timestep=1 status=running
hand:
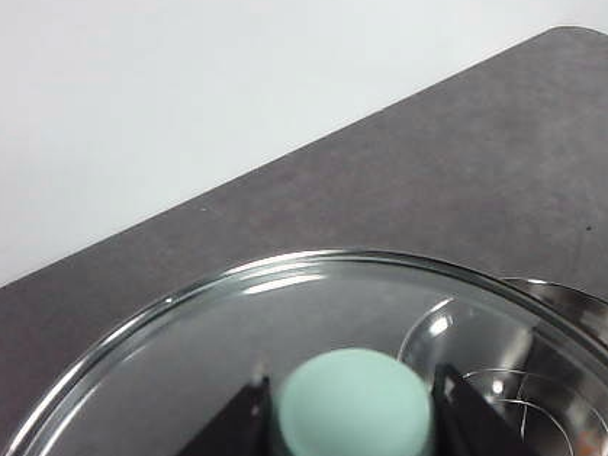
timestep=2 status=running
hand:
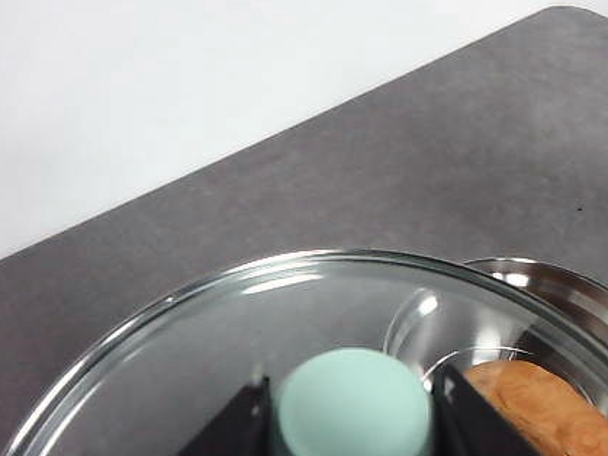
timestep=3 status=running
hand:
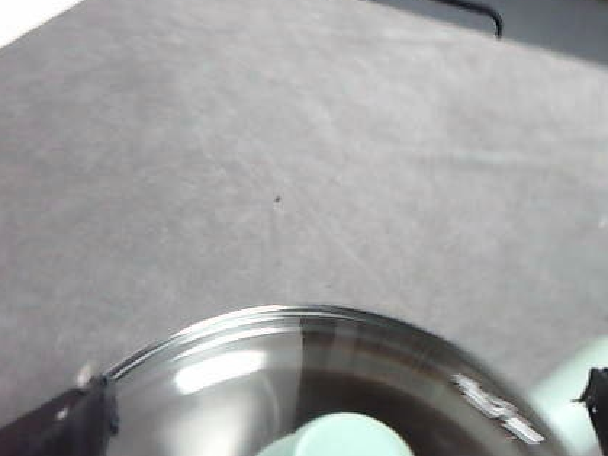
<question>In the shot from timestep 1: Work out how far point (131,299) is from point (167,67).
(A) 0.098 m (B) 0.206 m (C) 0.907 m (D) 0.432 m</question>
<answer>(B)</answer>
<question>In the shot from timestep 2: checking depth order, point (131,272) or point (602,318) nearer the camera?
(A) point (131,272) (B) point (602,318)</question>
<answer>(B)</answer>
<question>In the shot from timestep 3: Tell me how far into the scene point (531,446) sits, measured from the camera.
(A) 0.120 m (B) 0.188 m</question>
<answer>(B)</answer>
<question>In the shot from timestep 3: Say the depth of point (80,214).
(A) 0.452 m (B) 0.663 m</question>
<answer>(A)</answer>
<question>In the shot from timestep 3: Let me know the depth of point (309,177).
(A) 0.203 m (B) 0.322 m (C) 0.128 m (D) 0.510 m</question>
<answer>(D)</answer>
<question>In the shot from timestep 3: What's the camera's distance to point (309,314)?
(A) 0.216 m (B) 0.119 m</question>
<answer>(A)</answer>
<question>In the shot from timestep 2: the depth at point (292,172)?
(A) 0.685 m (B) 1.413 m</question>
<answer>(A)</answer>
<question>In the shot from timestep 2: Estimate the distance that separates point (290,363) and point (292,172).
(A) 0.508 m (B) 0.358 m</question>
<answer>(A)</answer>
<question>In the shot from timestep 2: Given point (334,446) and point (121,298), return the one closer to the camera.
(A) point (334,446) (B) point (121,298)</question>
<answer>(A)</answer>
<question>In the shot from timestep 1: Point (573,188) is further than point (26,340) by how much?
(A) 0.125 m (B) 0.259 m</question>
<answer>(A)</answer>
